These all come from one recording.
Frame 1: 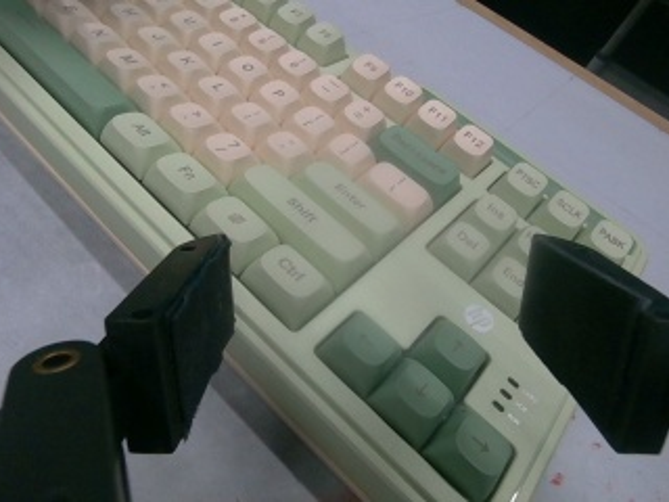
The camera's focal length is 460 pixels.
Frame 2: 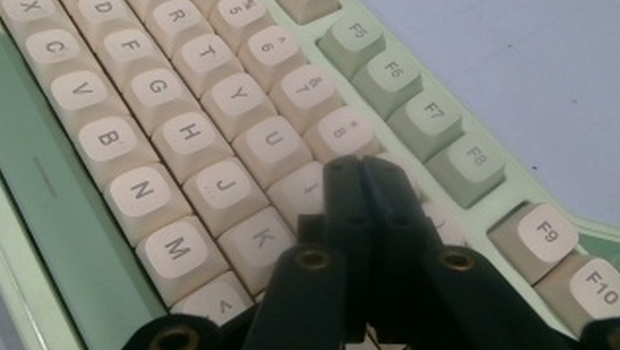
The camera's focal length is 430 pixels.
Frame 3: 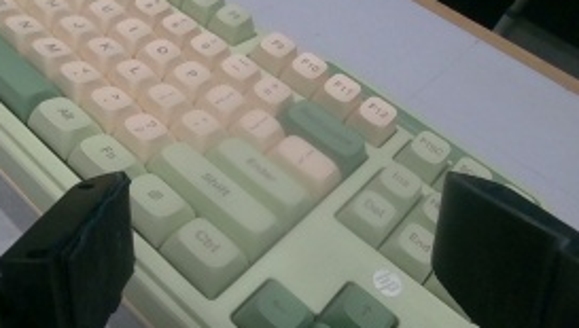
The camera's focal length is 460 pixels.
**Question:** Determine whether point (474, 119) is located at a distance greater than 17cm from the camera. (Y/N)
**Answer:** Y

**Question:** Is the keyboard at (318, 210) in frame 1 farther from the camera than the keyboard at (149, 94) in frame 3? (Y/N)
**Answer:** N

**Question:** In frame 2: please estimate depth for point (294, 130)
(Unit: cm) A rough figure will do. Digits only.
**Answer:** 13

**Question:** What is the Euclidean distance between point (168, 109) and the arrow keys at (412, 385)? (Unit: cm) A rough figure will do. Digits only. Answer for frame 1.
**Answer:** 12

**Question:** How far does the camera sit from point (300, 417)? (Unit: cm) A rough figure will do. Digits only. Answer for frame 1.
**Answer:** 12

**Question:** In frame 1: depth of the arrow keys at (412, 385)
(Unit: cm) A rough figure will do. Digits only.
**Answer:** 12

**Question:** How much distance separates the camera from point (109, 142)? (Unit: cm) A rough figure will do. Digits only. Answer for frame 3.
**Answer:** 15

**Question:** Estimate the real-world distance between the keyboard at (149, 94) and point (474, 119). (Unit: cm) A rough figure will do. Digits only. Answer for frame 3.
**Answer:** 22

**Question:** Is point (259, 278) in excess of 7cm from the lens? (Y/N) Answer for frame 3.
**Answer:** Y

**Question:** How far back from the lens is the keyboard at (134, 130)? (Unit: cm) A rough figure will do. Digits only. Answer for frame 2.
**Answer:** 12

